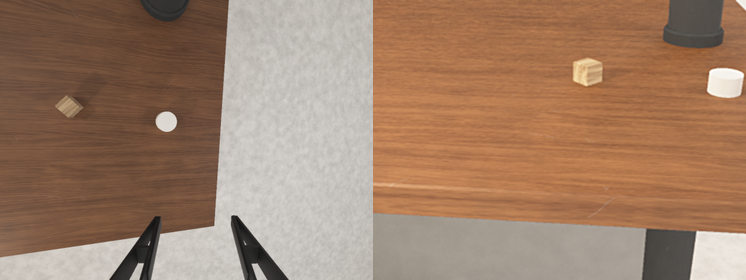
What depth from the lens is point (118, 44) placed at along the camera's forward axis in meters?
0.311

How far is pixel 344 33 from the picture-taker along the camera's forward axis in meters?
1.631

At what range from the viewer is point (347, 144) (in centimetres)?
184.5

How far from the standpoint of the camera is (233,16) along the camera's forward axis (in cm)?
132.3

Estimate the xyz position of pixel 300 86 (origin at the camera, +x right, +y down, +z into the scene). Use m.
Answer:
(1.000, -0.468, 1.579)

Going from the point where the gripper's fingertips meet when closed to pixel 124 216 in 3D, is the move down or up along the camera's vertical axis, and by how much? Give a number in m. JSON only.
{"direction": "down", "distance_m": 0.093}

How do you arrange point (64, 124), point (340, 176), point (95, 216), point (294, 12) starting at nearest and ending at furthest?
point (64, 124) < point (95, 216) < point (294, 12) < point (340, 176)

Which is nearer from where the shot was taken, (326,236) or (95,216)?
(95,216)

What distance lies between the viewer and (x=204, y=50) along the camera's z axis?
0.354 metres

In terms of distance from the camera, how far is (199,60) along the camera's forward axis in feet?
1.161

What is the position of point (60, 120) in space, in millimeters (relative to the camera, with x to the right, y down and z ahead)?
(-212, -34, 303)

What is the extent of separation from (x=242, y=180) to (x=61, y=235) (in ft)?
4.657

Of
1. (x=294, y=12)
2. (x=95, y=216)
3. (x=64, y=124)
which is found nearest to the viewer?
(x=64, y=124)

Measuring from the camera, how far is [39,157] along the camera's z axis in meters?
0.302

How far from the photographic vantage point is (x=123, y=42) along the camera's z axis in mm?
313

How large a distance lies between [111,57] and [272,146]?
1567 mm

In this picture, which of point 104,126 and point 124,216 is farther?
point 124,216

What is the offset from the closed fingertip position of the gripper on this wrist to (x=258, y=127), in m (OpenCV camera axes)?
(0.601, -0.165, 1.386)

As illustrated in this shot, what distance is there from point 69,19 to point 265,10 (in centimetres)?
157.3

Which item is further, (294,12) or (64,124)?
(294,12)

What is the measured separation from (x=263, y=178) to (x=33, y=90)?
1674 millimetres

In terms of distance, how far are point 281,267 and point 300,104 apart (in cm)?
163.2

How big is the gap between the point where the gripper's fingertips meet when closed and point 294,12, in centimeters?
192.2

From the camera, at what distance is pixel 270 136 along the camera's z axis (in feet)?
5.136

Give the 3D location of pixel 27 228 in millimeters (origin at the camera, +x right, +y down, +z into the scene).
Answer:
(-276, 153, 312)

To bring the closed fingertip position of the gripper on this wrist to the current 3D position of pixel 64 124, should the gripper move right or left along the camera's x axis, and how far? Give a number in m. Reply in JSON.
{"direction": "left", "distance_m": 0.214}

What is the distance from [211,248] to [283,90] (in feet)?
4.919
